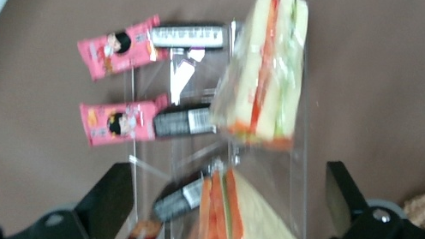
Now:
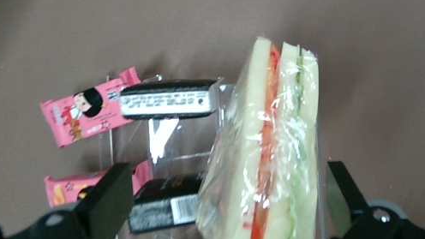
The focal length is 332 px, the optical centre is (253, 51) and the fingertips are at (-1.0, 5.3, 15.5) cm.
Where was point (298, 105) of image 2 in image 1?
[291, 33]
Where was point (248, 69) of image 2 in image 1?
[256, 5]
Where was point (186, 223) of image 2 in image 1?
[199, 130]
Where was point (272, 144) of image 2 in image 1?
[270, 55]
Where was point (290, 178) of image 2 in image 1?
[282, 77]
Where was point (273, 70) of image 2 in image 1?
[274, 9]
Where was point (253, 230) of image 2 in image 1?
[254, 104]
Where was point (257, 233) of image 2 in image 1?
[257, 107]
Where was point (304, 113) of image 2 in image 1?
[296, 36]
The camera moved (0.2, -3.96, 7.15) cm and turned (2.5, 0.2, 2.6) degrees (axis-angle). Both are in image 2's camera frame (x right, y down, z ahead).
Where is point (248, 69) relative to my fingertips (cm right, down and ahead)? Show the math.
Match in image 1: (256, 5)
Lens distortion: small
Without the rotation = (256, 5) rotated by (-2.5, -0.2, -2.6) degrees = (253, 20)
Disparity in y = 20 - 69 = -49 px
Pixels from centre = 20 - 51 = -31 px
Depth = (focal length × move down - pixels from centre × move ahead) / disparity = (332 × (-3.96) - (-31) × 7.15) / (-49) = (-1314.72 - (-221.65)) / (-49) = -1093.07 / (-49) = 22.3 cm
Right of the camera = (x - centre x) × depth / focal length = (248 - 253) × 22.3 / 332 = -0.3 cm
Down from the camera = (y - centre y) × depth / focal length = (69 - 51) × 22.3 / 332 = 1.2 cm
From the fingertips = (right, down, depth) - fingertips = (-0.3, 1.2, 22.3) - (-1.0, 5.3, 15.5) = (0.7, -4.1, 6.8) cm
Would the fingertips close on that exact spot? no
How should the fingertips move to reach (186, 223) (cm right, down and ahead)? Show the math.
Match in image 1: (199, 130)
Lens distortion: small
Without the rotation = (199, 130) rotated by (-2.5, -0.2, -2.6) degrees = (201, 148)
Disparity in y = 148 - 223 = -75 px
Pixels from centre = 148 - 51 = 97 px
Depth = (focal length × move down - pixels from centre × move ahead) / disparity = (332 × (-3.96) - 97 × 7.15) / (-75) = (-1314.72 - 693.55) / (-75) = -2008.27 / (-75) = 26.8 cm
Right of the camera ≈ -5.4 cm
Down from the camera ≈ 14.1 cm
From the fingertips = (right, down, depth) - fingertips = (-5.4, 14.1, 26.8) - (-1.0, 5.3, 15.5) = (-4.4, 8.8, 11.3) cm
Would the fingertips close on that exact spot? no
